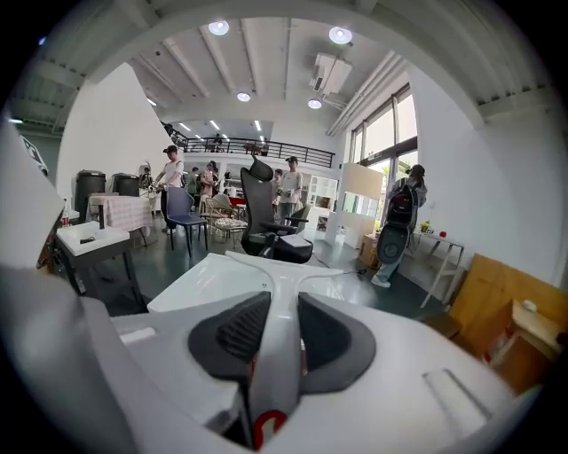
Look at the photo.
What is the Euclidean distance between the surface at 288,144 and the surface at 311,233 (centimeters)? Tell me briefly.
The Euclidean distance from the surface at 288,144 to the surface at 311,233 measures 451.6 cm.
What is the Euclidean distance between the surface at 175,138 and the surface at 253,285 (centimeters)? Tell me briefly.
The Euclidean distance from the surface at 175,138 to the surface at 253,285 measures 822.7 cm.
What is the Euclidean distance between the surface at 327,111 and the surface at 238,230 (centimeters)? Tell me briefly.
The Euclidean distance from the surface at 327,111 to the surface at 238,230 measures 750.1 cm.
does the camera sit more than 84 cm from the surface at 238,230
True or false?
True.
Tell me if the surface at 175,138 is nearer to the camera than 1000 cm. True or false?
True.
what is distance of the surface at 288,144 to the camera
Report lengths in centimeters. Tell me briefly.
The distance between the lens and the surface at 288,144 is 580.5 cm.
